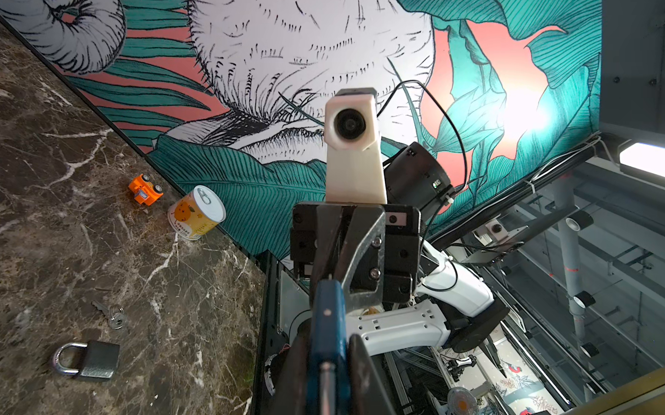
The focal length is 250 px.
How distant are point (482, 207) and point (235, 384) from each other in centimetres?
73.6

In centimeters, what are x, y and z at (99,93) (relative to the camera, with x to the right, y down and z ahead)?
(-45.4, -20.9, 47.3)

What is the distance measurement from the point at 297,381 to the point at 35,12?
700 millimetres

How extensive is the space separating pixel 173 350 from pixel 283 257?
1.319 ft

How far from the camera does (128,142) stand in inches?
18.26

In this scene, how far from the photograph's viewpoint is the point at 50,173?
0.303m

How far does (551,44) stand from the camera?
0.560 metres

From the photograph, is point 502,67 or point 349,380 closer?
point 349,380

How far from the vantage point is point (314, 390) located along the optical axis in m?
0.072

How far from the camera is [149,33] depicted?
1.467 ft

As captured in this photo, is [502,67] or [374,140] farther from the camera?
[502,67]

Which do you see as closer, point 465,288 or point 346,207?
point 346,207

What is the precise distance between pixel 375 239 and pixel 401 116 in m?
0.483

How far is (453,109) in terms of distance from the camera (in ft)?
1.958

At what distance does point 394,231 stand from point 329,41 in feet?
1.465

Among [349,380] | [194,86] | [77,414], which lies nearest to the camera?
[349,380]

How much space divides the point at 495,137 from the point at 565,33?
0.230 metres

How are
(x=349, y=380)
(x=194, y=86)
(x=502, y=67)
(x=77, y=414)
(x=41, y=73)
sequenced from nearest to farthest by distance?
(x=349, y=380) < (x=77, y=414) < (x=41, y=73) < (x=194, y=86) < (x=502, y=67)

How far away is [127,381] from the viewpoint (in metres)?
0.264

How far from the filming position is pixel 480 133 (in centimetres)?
63.8

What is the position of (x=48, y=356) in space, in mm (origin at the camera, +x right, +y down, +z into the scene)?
(-259, 127, 222)

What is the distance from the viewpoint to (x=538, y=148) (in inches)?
27.18

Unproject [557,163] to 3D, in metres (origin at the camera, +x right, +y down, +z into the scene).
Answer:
(0.627, -0.114, 0.708)
